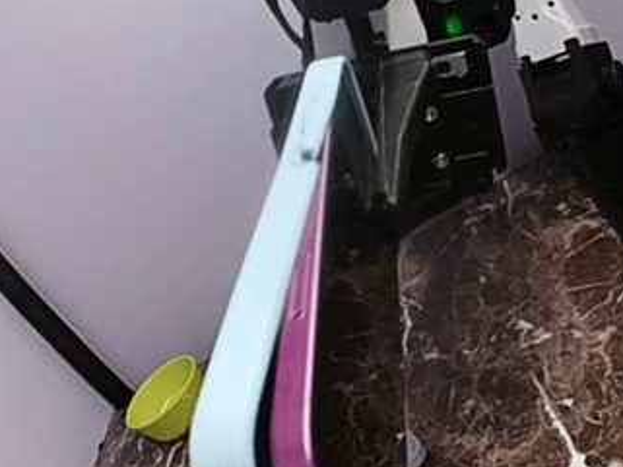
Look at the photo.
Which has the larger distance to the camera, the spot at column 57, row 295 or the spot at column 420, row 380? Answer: The spot at column 57, row 295
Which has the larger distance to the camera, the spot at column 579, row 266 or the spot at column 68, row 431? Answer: The spot at column 68, row 431
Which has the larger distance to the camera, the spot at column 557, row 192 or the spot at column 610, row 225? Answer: The spot at column 557, row 192
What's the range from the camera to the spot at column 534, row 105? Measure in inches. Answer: About 21.2 inches
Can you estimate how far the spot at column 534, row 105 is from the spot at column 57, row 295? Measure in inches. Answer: About 28.7 inches
